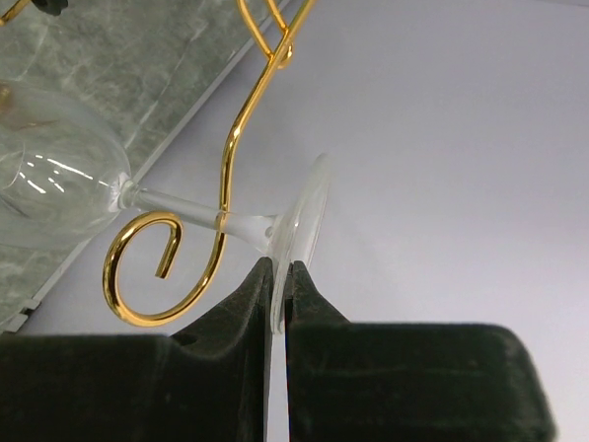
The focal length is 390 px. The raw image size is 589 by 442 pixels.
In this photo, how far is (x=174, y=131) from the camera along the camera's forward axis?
482mm

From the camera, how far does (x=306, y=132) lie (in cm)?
47.4

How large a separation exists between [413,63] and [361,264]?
0.887ft

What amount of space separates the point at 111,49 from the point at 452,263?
1.263ft

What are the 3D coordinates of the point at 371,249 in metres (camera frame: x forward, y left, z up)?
(0.389, -0.077, -0.028)

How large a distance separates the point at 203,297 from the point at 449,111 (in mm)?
341

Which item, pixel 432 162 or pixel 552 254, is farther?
pixel 432 162

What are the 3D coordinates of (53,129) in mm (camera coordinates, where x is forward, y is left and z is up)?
(157, 98, 37)

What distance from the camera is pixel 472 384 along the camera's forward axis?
3.1 cm

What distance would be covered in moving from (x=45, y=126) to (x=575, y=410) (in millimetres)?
388

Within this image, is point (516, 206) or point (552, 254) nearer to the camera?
point (552, 254)

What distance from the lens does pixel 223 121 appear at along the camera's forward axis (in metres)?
0.511

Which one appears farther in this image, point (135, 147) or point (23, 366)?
point (135, 147)

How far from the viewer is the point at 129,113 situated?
1.366 ft

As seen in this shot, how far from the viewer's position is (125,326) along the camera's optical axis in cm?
42.3

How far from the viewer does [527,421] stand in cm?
3.1

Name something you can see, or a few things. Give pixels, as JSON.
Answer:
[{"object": "upturned wine glass", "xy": [65, 172]}]

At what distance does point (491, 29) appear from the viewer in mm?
471
